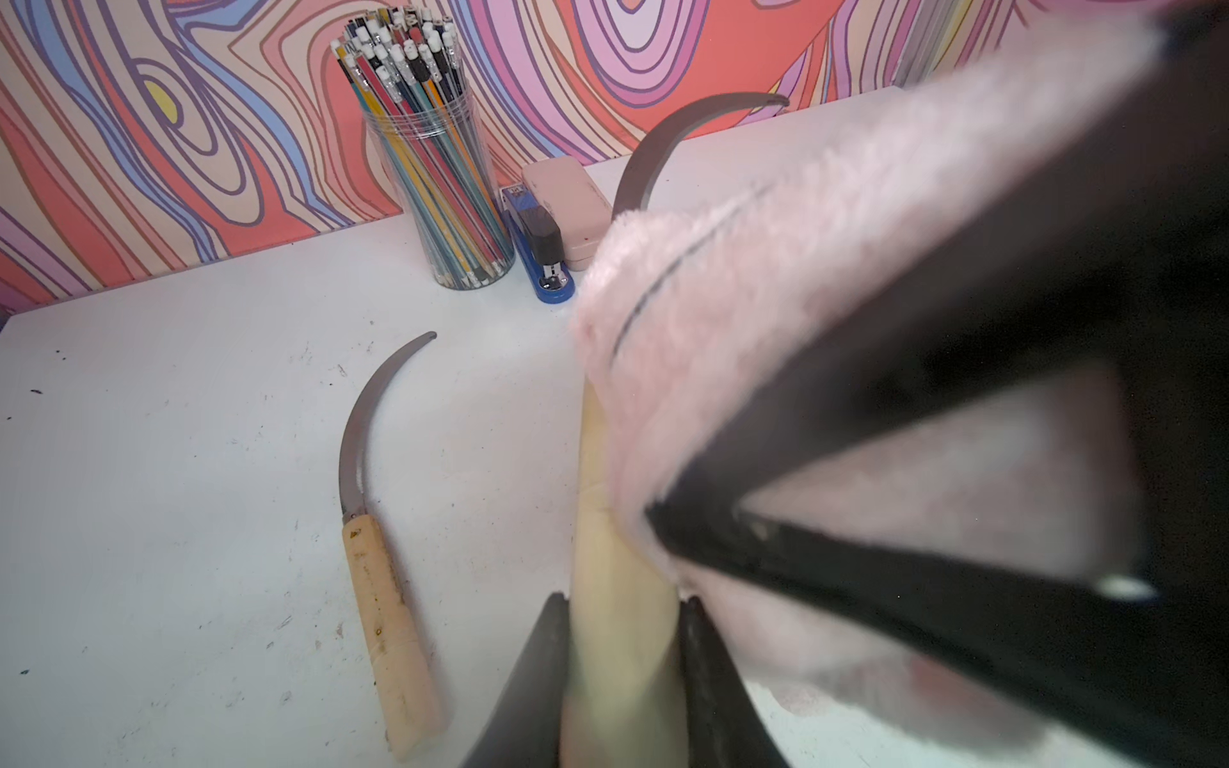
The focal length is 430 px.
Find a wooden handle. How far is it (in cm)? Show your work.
Pixel: (394, 649)
Edges: (366, 641), (416, 630)
Size in the image = sqrt((416 - 366)^2 + (641 - 630)^2) = 51 px
Actual size: about 2.6 cm
Depth = focal length * actual size / size in the image = 430 * 2.6 / 51 = 21.9 cm
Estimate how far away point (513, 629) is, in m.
0.247
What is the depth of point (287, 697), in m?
0.232
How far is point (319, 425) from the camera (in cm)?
33.3
